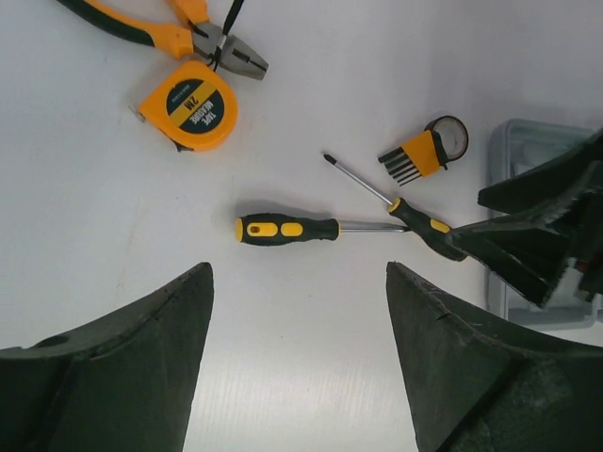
<question>Give the depth of point [439, 345] relative to the camera. (in cm)</question>
<answer>9.2</answer>
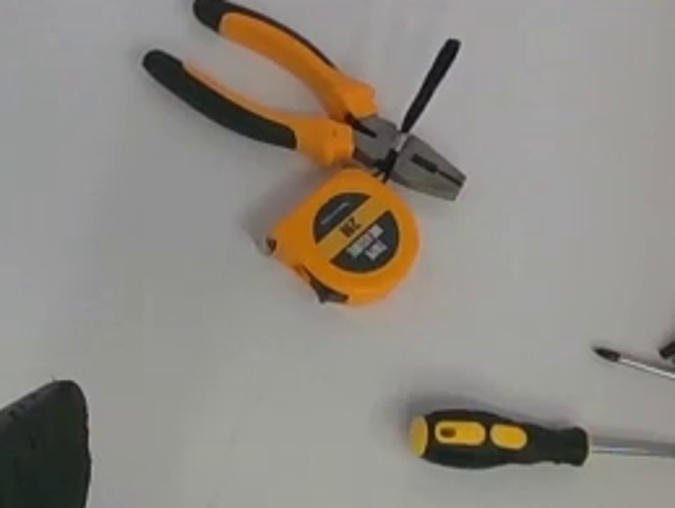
<question>Give the depth of point [183, 19] relative to the camera. (in cm)</question>
<answer>52.0</answer>
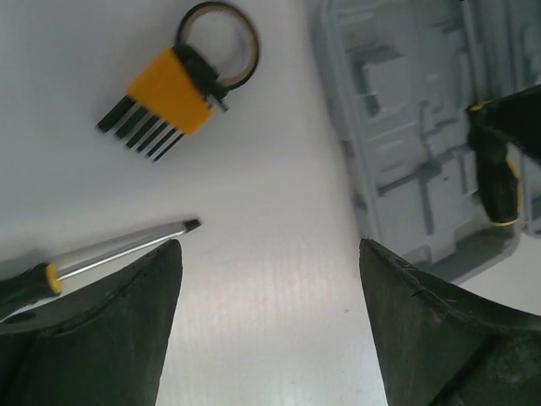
<question>Give the depth of point [318, 56] relative to the camera. (in cm)</question>
<answer>20.8</answer>
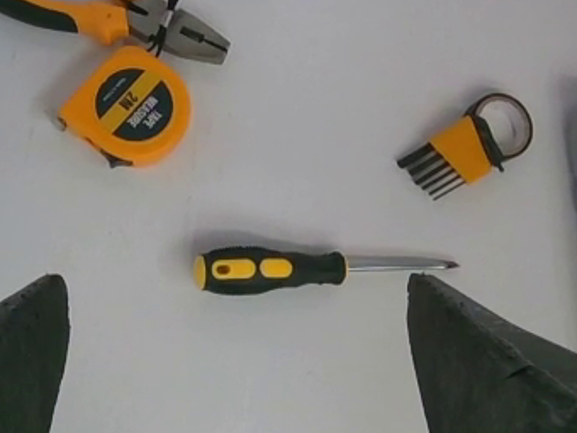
<question>Give the depth of point [29, 119] relative to the camera. (in cm)</question>
<answer>34.8</answer>
